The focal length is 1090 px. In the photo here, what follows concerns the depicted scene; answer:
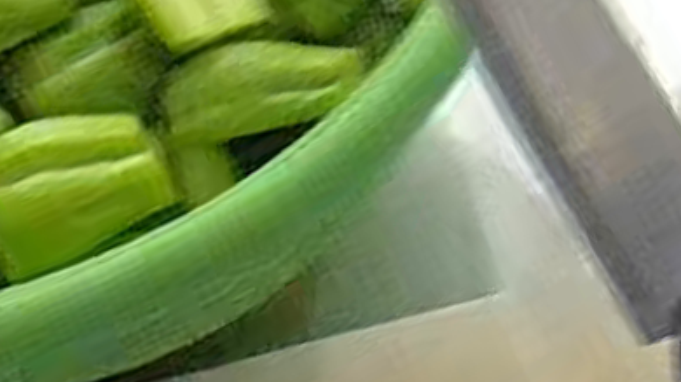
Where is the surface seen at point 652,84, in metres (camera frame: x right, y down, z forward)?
(0.079, -0.027, 0.272)

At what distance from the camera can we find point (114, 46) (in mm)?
430

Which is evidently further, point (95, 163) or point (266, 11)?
point (266, 11)

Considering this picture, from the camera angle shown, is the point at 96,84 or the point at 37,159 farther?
the point at 96,84

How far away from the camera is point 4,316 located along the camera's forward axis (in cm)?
36.1

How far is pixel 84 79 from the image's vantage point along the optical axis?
0.427 m

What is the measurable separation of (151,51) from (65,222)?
0.263ft

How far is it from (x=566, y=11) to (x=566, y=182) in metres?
0.046

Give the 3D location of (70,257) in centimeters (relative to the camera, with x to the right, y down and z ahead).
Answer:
(-9.8, 2.4, 39.7)

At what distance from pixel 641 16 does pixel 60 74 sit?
0.511 metres

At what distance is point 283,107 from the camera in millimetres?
418

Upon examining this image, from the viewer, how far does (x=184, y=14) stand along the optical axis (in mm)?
421

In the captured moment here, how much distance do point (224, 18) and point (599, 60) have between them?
0.192 metres

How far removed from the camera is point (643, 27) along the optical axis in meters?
0.803

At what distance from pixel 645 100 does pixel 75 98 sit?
23.6cm

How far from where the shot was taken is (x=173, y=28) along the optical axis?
0.421 meters

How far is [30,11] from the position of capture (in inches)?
16.90

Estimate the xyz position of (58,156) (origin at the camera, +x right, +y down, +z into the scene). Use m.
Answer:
(-0.101, -0.012, 0.391)

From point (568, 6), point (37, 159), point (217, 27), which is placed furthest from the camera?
point (217, 27)

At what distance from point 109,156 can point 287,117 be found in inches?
2.71

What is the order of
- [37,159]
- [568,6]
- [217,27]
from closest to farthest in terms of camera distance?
[568,6] < [37,159] < [217,27]

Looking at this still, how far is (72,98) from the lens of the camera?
427mm

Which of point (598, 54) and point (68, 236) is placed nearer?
point (598, 54)
